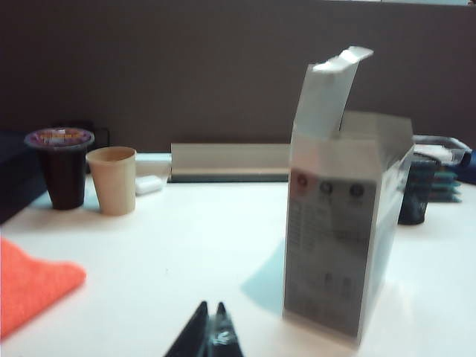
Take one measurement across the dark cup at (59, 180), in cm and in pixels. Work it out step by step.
Actual span ≈ 13.4 cm
Edges: (59, 127), (59, 210)
Span in the image = 210 - 127 = 83 px
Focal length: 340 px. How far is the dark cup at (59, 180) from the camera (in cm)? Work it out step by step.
Depth = focal length · actual span / span in the image = 340 · 13.4 / 83 = 54.9 cm
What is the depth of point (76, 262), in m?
0.425
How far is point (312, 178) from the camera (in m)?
0.278
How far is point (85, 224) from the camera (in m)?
0.513
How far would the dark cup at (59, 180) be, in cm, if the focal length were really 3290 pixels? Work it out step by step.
Depth = focal length · actual span / span in the image = 3290 · 13.4 / 83 = 531.2 cm
